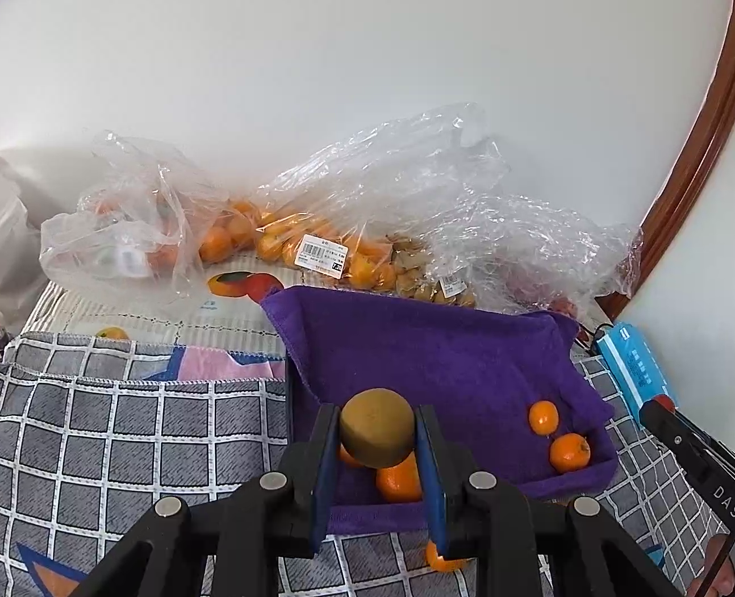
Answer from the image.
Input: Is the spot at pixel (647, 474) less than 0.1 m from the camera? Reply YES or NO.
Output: NO.
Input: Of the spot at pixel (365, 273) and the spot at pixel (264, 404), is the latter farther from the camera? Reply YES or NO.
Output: NO.
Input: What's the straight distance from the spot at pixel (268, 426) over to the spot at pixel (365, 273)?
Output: About 0.201 m.
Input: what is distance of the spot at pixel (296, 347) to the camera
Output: About 0.267 m.
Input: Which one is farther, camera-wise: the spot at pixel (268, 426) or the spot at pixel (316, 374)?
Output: The spot at pixel (316, 374).
